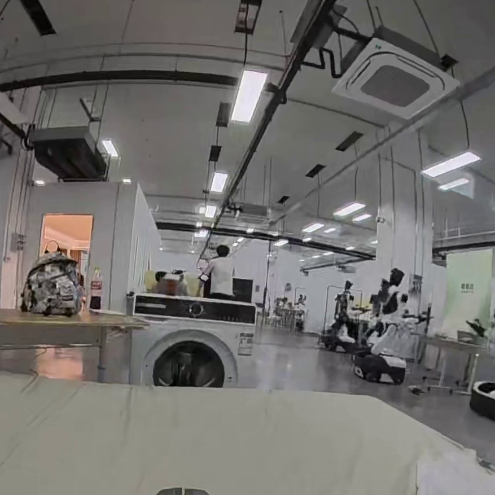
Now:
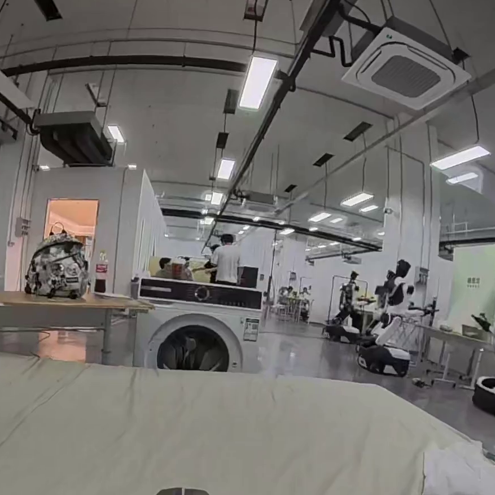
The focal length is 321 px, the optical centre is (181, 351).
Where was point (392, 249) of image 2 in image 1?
[386, 258]
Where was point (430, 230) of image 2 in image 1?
[423, 237]
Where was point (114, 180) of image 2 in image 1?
[108, 194]
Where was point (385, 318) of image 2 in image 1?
[380, 326]
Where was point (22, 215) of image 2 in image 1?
[17, 230]
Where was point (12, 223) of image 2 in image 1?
[7, 238]
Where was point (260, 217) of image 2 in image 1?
[254, 228]
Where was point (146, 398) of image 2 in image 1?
[142, 415]
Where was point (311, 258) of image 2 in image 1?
[305, 268]
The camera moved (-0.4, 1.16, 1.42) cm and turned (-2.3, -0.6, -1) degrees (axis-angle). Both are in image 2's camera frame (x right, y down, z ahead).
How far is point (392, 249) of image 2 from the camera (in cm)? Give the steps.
Same point in image 1: (386, 258)
Lens distortion: too large to triangulate
Depth ≈ 556.0 cm
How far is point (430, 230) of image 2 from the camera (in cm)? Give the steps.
Same point in image 1: (423, 237)
Lens distortion: too large to triangulate
Depth ≈ 507.6 cm
